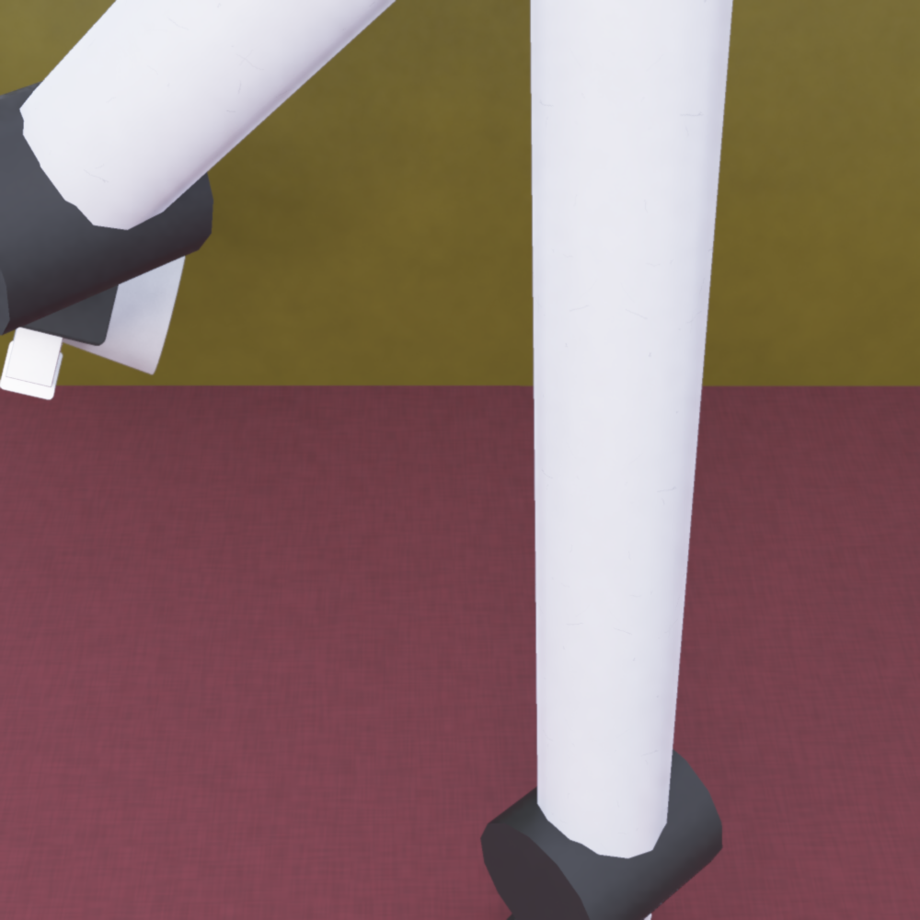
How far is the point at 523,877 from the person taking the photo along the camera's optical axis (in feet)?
1.74

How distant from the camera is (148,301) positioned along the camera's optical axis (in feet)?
2.29

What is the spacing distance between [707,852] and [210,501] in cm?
42.4

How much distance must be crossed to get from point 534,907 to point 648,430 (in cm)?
22.6

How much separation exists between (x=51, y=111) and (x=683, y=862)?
339 millimetres

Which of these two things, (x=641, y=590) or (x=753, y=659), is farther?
(x=753, y=659)

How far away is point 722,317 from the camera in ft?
3.01

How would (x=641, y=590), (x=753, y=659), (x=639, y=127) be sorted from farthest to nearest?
(x=753, y=659), (x=641, y=590), (x=639, y=127)

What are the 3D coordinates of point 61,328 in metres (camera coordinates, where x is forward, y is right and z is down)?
(0.567, -0.156, -0.051)

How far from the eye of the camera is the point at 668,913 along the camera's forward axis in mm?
675

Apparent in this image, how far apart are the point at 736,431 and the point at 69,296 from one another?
1.926 feet

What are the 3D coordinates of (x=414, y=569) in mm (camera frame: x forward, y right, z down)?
(830, -26, 63)

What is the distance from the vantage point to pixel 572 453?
40.4cm

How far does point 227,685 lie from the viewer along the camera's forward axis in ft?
2.51

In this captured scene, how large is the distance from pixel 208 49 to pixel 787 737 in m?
0.52

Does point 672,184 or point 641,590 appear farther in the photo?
point 641,590

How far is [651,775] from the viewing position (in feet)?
1.61

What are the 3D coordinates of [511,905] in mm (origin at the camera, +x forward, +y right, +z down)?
(553, 20, 170)

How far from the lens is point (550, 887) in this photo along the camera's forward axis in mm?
518

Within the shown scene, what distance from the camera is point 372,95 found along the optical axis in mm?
805

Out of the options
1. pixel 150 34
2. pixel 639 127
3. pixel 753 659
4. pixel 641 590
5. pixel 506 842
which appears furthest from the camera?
pixel 753 659

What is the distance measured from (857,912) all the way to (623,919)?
0.21 meters
